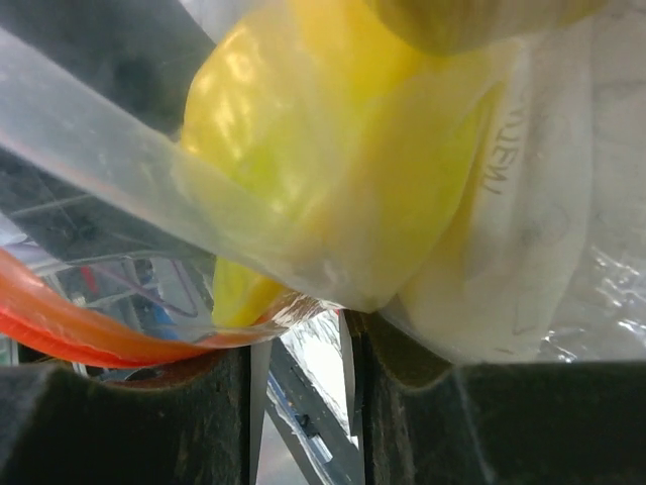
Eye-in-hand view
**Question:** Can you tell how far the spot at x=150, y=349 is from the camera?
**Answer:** Roughly 3.0 inches from the viewpoint.

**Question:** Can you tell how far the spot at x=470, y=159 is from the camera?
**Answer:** Roughly 3.1 inches from the viewpoint.

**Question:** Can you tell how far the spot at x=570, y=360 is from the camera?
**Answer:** Roughly 3.3 inches from the viewpoint.

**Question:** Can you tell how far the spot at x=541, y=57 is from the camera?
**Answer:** Roughly 2.7 inches from the viewpoint.

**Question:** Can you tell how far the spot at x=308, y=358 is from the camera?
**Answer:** Roughly 8.8 inches from the viewpoint.

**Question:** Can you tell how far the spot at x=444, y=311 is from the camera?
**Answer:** Roughly 4.4 inches from the viewpoint.

